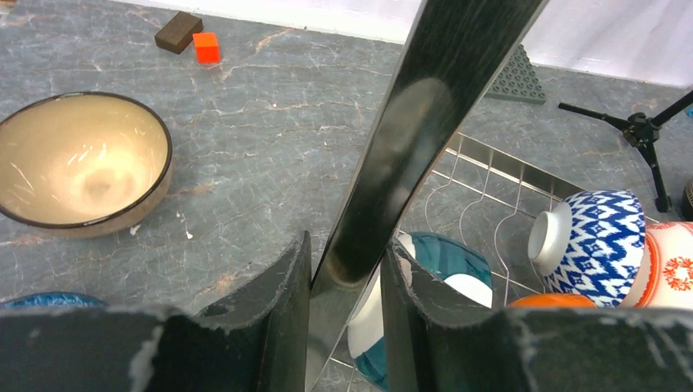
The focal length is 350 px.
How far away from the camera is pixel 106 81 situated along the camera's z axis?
392mm

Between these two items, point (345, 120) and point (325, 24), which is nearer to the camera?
point (345, 120)

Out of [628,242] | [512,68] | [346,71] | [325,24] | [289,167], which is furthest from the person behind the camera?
[512,68]

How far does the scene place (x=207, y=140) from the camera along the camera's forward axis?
384 mm

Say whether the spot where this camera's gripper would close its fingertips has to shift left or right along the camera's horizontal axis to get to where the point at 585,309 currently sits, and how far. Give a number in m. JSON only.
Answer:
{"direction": "right", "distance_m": 0.025}

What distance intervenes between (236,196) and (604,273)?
33.4 cm

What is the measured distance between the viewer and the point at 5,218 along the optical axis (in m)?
0.30

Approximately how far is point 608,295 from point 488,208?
163 millimetres

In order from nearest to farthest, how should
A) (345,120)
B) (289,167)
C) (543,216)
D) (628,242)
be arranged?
(628,242) < (543,216) < (289,167) < (345,120)

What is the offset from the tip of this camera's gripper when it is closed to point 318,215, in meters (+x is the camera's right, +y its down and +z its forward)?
(-0.033, 0.000, 0.220)

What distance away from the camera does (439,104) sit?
91 mm

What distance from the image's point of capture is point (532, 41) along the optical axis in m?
0.59

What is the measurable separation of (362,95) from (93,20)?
34.5cm

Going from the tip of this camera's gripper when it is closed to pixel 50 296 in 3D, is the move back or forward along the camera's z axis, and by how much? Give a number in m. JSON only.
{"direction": "forward", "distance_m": 0.085}

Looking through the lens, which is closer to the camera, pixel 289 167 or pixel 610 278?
pixel 610 278

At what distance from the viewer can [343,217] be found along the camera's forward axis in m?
0.12

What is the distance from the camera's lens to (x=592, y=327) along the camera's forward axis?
0.03m

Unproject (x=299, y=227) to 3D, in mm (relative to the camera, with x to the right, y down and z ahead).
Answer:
(-53, 31, 357)

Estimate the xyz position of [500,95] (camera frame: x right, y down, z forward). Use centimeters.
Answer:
(22.2, -15.1, 52.5)

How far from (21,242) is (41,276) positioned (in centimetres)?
3.7

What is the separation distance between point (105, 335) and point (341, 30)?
561 mm

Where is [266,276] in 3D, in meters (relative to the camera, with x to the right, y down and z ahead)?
(-0.024, 0.022, 0.098)

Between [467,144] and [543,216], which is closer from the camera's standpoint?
[543,216]

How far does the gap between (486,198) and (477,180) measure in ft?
0.08

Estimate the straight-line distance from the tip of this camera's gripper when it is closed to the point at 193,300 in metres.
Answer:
0.22

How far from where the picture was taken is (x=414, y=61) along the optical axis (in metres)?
0.09

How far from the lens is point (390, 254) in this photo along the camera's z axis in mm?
115
